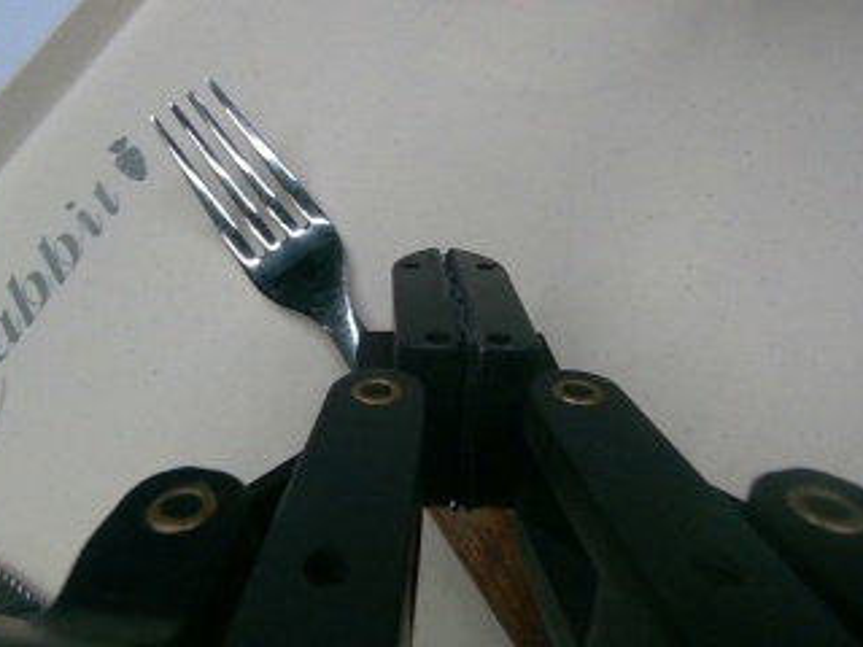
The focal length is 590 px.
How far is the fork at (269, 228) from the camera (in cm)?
14.9
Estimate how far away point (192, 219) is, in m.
0.16
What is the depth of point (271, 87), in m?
0.17
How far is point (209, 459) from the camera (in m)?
0.13
